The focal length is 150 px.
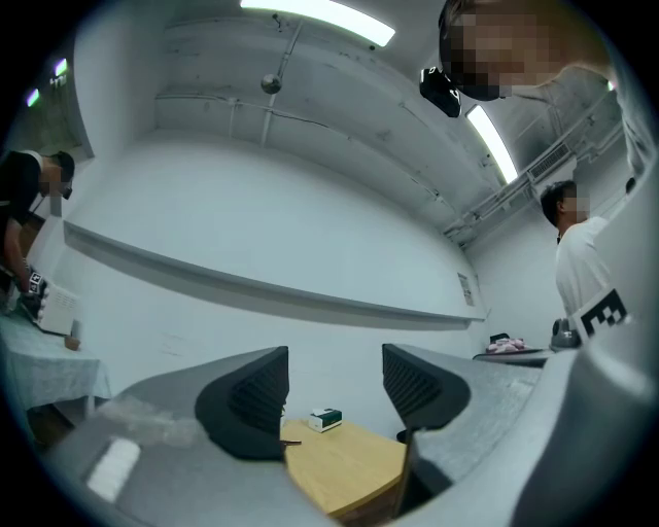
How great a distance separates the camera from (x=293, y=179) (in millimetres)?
1384

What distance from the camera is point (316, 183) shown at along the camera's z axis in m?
1.504

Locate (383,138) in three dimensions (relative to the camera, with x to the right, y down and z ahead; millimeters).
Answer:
(620, -1561, 1536)

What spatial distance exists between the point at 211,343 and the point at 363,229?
4.913 feet

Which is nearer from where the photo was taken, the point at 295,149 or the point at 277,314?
the point at 277,314

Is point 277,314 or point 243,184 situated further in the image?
point 243,184

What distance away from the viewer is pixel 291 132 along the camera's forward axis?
138.1 cm

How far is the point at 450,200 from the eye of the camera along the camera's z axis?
2.127 m

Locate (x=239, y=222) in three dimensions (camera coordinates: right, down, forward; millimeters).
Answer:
(-632, -292, 941)

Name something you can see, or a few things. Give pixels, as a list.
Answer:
- table [345,469]

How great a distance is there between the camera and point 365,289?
114.1 cm

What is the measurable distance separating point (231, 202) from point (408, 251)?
5.812 ft

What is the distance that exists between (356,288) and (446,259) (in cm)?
189.9

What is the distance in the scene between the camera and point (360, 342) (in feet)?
3.608

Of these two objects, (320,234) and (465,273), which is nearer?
(320,234)

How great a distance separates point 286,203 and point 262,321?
0.923 m

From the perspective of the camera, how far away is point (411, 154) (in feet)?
5.440

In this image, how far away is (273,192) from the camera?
119.3cm
